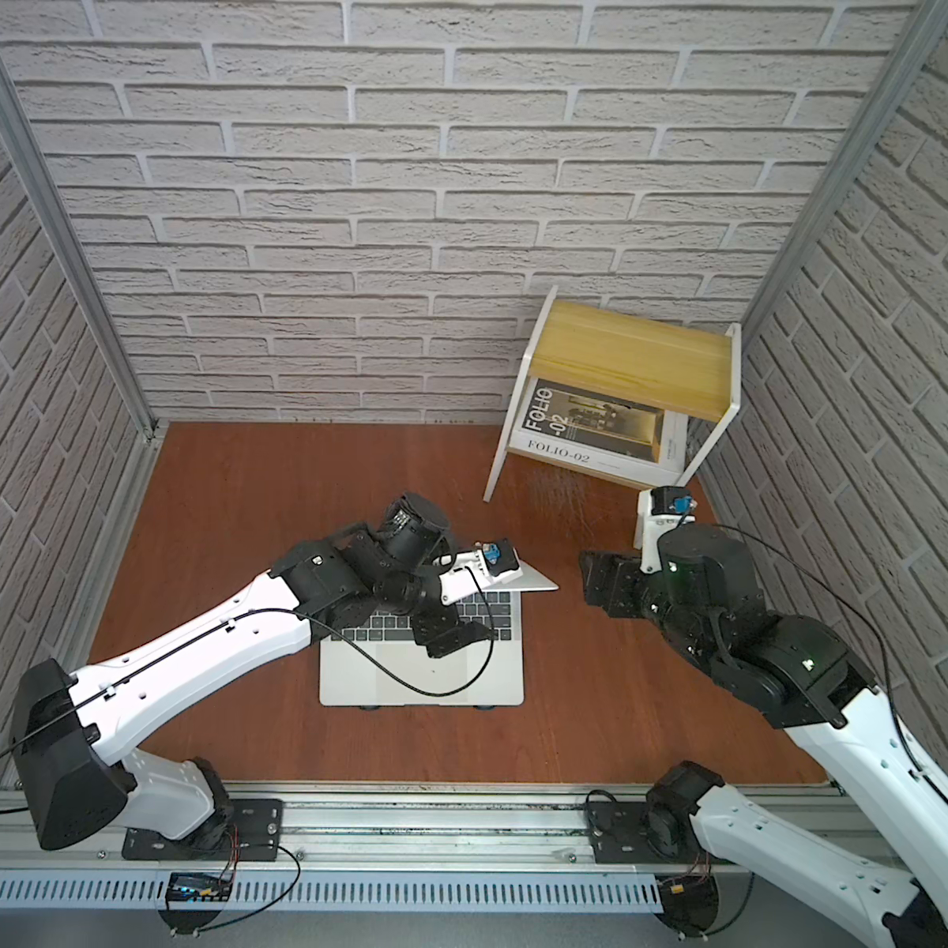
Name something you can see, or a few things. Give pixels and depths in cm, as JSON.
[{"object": "right round black circuit board", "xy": [686, 899], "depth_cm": 72.6}, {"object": "Folio 02 book", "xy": [563, 420], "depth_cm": 96.2}]
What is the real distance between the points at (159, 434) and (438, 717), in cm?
82.5
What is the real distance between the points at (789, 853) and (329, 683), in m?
0.57
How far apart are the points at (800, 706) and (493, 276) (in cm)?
78.4
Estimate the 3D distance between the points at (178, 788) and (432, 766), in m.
0.38
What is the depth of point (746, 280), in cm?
100.3
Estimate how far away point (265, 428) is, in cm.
123.2
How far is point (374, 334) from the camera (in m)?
1.09
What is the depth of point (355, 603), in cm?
50.2
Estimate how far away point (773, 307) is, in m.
1.00
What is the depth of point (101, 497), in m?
1.09
